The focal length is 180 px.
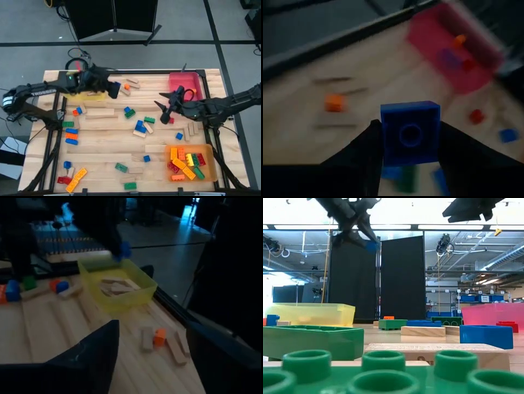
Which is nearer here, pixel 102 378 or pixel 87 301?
pixel 102 378

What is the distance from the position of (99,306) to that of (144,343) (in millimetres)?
185

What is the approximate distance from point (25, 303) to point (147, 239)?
3.571 meters

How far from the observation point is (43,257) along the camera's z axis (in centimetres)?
72.3

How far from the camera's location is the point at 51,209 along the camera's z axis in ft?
0.694

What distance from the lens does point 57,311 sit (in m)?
0.499

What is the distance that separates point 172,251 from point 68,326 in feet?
10.747

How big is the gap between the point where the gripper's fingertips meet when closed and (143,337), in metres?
0.355

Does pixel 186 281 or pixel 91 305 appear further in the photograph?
pixel 186 281

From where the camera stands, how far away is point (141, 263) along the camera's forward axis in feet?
9.120

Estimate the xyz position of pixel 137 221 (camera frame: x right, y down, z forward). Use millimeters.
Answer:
(194, -2085, 4935)

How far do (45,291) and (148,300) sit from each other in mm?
323

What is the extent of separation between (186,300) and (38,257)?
1.684 meters

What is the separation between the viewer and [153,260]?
2.917 m

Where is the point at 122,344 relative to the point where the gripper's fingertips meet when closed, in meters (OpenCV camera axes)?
(-0.034, 0.100, 0.330)

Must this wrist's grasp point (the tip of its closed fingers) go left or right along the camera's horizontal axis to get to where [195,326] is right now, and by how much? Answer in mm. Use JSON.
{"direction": "right", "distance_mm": 20}

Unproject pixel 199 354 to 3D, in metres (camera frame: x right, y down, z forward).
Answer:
(0.035, 0.030, 0.088)

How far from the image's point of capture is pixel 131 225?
4.463m

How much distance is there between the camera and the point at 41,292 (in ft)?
1.778

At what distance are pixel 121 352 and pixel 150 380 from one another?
0.296ft

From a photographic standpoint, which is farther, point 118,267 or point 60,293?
point 118,267

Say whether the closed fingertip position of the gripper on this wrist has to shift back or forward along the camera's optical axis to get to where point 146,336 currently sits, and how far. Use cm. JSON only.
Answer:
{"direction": "forward", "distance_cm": 34.7}

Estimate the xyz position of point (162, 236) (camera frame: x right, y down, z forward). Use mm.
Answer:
(751, -1361, 4064)

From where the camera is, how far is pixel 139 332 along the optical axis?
0.479 m

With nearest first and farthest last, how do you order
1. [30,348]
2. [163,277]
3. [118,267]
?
[30,348] < [118,267] < [163,277]

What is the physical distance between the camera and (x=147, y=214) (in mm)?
5034

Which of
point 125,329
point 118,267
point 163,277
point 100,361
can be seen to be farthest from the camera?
point 163,277
